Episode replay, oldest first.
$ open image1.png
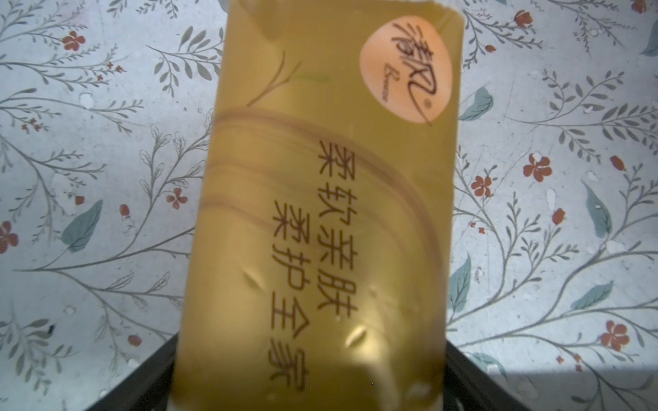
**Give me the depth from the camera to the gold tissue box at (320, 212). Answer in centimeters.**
5.5

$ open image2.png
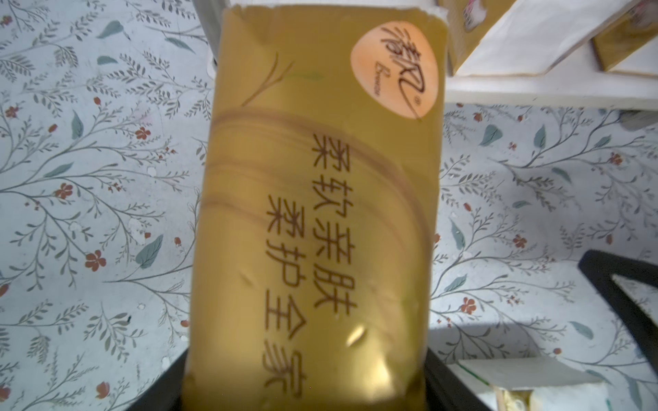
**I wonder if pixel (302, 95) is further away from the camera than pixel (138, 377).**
no

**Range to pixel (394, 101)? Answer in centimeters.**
6.2

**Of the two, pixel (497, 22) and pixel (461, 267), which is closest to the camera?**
pixel (497, 22)

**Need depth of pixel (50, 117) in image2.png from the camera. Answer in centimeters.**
24.2

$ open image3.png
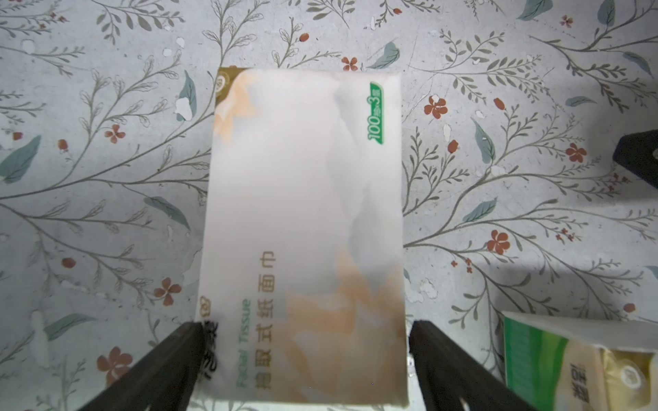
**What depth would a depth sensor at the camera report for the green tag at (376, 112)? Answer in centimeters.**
10.2

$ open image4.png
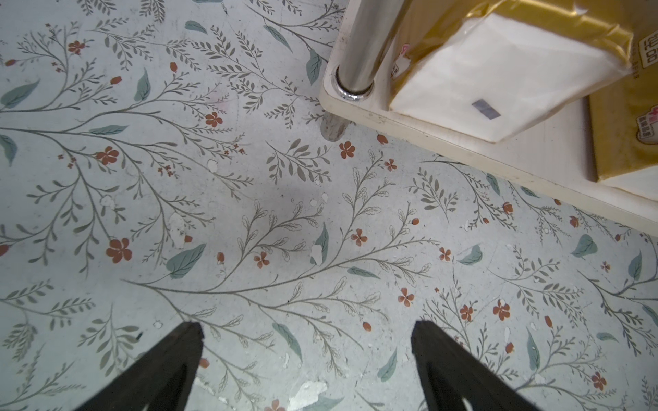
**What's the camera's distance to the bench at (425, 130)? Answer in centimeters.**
16.0

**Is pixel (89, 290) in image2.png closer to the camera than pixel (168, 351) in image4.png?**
no

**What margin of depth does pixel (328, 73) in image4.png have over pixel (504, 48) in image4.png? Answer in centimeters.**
5.7

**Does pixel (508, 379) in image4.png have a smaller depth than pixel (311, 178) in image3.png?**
no

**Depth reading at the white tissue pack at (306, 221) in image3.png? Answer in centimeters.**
9.4

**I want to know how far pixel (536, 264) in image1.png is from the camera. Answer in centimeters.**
13.0

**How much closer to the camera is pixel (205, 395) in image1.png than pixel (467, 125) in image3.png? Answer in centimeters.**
10.8

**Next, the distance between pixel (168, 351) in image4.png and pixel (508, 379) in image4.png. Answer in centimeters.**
25.9

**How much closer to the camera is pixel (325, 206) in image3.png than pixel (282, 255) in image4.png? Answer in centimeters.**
9.5

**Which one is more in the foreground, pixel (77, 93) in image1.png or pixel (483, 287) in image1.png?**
pixel (483, 287) in image1.png

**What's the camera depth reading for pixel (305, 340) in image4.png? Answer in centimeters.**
17.9

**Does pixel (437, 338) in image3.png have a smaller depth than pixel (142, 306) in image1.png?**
yes

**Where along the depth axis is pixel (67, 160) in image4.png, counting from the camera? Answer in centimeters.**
18.5

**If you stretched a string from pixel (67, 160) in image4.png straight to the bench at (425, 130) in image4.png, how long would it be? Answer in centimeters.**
27.7

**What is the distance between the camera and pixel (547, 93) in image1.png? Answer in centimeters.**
14.2

